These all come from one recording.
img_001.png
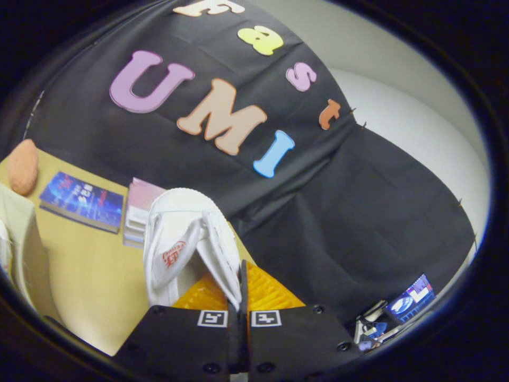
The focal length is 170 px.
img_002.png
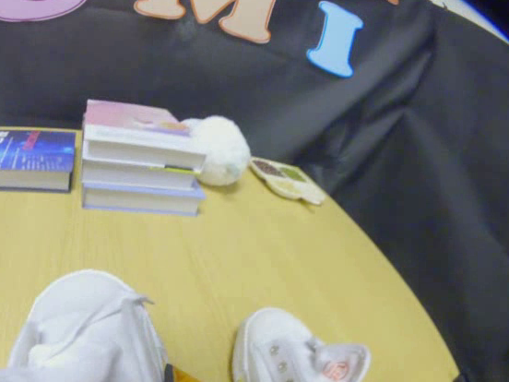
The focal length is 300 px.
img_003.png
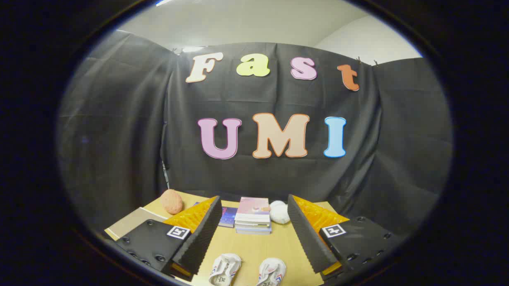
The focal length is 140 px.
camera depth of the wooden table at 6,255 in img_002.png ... 21.7 centimeters
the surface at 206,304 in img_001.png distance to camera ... 7.3 centimeters
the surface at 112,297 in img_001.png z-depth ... 20.0 centimeters
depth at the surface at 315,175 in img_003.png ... 85.3 centimeters
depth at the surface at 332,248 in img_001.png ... 95.4 centimeters
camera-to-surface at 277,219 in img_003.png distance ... 55.4 centimeters
